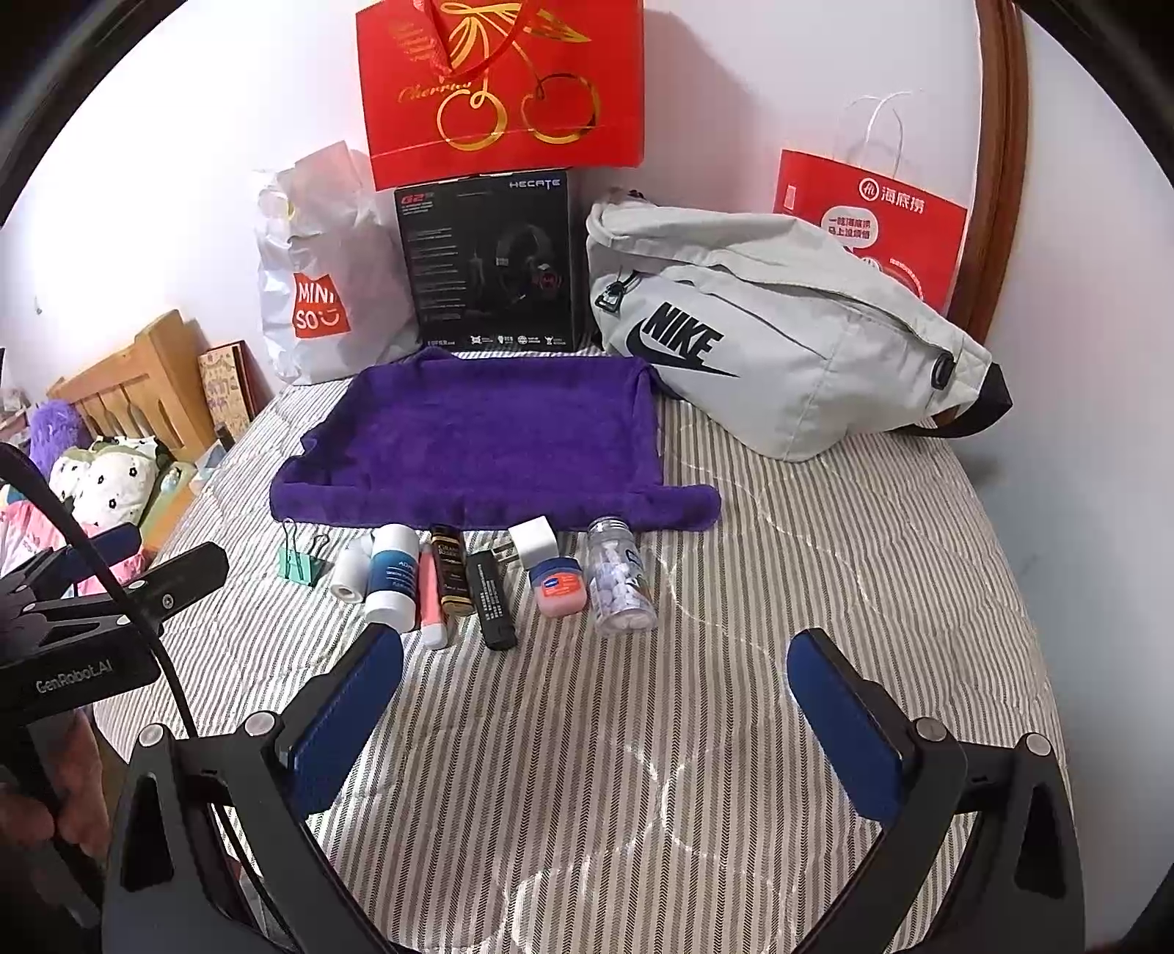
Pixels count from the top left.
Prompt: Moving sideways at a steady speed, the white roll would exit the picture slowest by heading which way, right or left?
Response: Right.

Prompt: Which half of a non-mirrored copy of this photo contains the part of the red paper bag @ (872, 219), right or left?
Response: Right.

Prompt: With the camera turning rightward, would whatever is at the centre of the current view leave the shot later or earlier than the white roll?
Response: Later.

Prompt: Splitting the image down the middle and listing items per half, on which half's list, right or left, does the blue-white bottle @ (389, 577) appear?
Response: Left.

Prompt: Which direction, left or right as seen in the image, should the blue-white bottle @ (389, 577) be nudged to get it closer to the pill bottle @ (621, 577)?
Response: Right.

